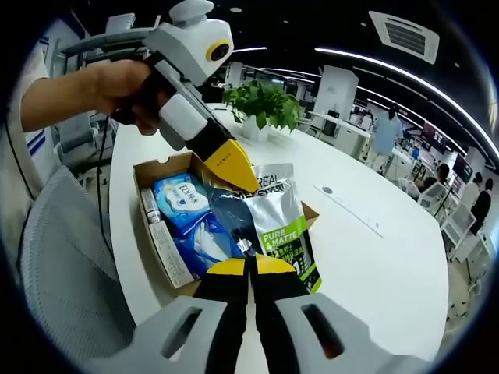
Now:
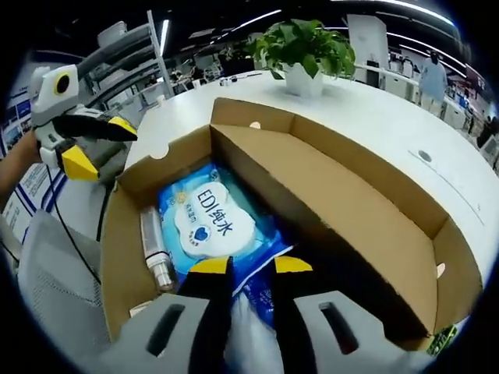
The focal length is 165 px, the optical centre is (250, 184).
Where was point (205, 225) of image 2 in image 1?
[184, 199]
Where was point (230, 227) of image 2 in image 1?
[197, 200]
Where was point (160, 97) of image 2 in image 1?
hidden
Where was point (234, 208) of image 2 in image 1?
[198, 194]
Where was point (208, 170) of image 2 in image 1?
[184, 176]
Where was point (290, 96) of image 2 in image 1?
[242, 138]
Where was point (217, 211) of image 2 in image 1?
[190, 194]
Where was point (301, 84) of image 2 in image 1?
[252, 131]
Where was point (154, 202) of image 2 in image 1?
[151, 186]
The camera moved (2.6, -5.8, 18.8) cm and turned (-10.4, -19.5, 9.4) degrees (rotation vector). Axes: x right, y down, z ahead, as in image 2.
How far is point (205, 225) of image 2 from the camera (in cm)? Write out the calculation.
Match in image 1: (184, 199)
Lens distortion: small
Without the rotation = (184, 199) rotated by (10.4, 19.5, -9.4) degrees = (244, 174)
Disparity in y = 174 − 225 = -51 px
Pixels from centre = 174 − 184 = -10 px
Depth = (focal length × move down − pixels from centre × move ahead) / disparity = (165 × (-5.8) − (-10) × 18.8) / (-51) = (-957 − (-188)) / (-51) = -769 / (-51) = 15.1 cm
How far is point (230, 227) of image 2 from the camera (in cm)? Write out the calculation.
Match in image 1: (197, 200)
Lens distortion: small
Without the rotation = (197, 200) rotated by (10.4, 19.5, -9.4) degrees = (256, 173)
Disparity in y = 173 − 227 = -54 px
Pixels from centre = 173 − 184 = -11 px
Depth = (focal length × move down − pixels from centre × move ahead) / disparity = (165 × (-5.8) − (-11) × 18.8) / (-54) = (-957 − (-206.8)) / (-54) = -750.2 / (-54) = 13.9 cm
